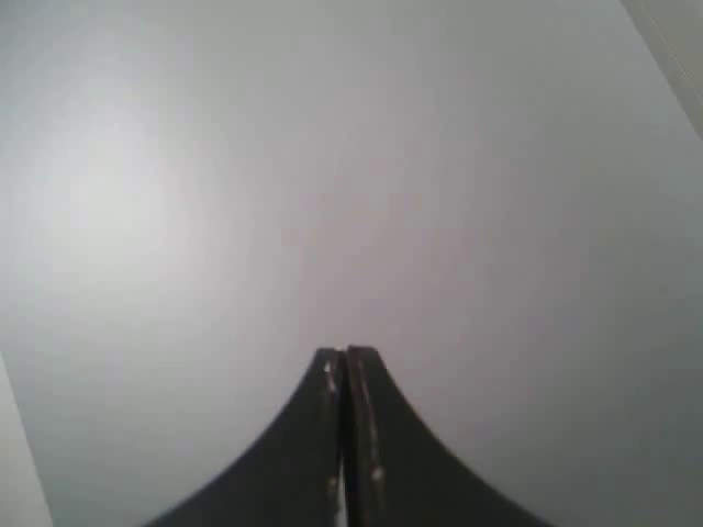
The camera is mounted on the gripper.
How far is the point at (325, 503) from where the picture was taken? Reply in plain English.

The z-distance from the camera to the point at (325, 503) is 2.5 inches.

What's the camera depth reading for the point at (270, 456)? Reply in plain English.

The photo places the point at (270, 456) at a depth of 2.9 inches.

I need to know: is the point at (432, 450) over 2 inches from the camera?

Yes.

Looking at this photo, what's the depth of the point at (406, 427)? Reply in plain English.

The distance between the camera and the point at (406, 427) comes out to 3.3 inches.

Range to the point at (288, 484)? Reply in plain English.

The depth of the point at (288, 484) is 2.6 inches.

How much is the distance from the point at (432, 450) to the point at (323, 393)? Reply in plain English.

The 3D distance between the point at (432, 450) and the point at (323, 393) comes to 0.9 inches.

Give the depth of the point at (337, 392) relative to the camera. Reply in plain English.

The z-distance from the camera to the point at (337, 392) is 3.7 inches.

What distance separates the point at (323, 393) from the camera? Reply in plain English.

The distance from the camera to the point at (323, 393) is 3.7 inches.

